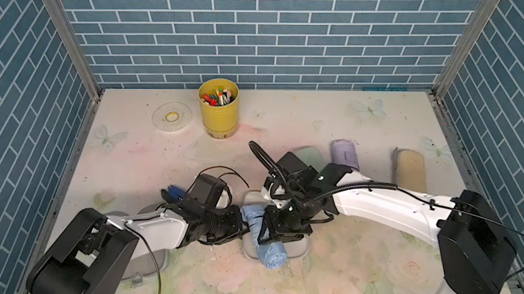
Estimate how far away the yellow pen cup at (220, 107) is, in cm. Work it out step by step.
Opposite edges: (201, 107), (239, 107)
Actual size ≈ 10.6 cm
Size in the image = 239 - 201 = 38 px
Focal length ≈ 360 px
Depth = focal length · actual size / size in the image = 360 · 10.6 / 38 = 100.4 cm
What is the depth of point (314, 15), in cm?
104.0
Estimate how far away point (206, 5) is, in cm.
102.0
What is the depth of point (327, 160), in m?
1.062
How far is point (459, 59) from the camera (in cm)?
115.9
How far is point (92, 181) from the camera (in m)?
1.022
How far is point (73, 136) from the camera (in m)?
1.138
